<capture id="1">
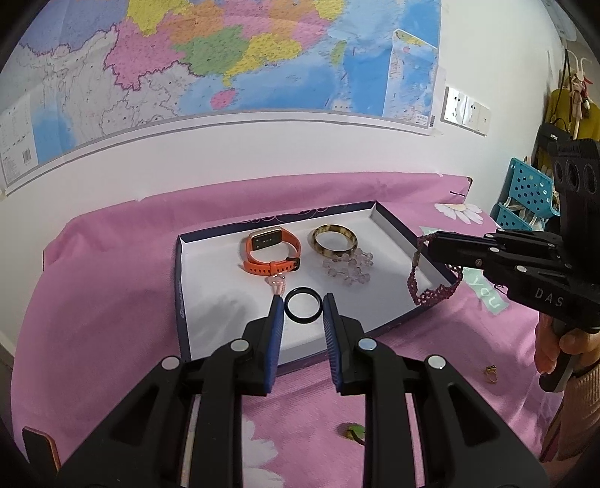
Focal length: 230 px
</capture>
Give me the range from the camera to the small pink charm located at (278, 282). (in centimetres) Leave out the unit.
24.7
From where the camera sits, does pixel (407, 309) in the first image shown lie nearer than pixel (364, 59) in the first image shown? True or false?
True
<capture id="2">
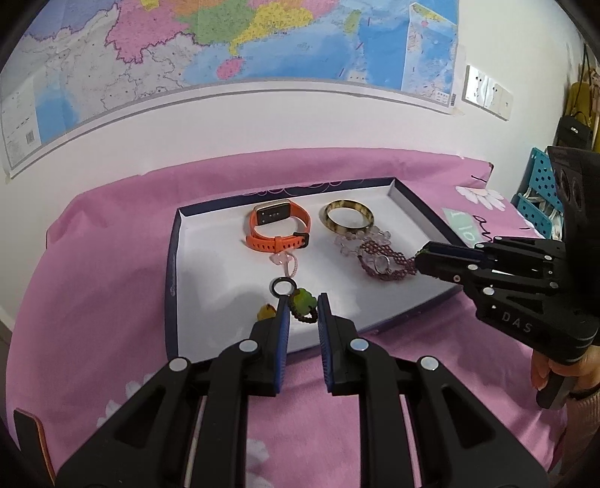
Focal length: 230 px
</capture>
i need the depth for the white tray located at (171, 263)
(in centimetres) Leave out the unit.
18.3
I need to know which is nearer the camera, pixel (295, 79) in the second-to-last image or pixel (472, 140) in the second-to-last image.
pixel (295, 79) in the second-to-last image
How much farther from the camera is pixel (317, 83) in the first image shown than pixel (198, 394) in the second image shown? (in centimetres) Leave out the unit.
23.2
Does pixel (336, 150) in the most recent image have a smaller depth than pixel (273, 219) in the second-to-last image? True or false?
False
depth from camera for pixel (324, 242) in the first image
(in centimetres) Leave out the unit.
31.2
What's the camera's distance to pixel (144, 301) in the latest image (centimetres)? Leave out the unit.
18.0
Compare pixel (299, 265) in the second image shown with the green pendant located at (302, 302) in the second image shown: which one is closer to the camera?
green pendant located at (302, 302) in the second image shown
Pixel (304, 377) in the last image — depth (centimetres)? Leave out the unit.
14.8
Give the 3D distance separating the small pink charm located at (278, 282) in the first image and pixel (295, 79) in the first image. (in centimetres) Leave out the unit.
28.8
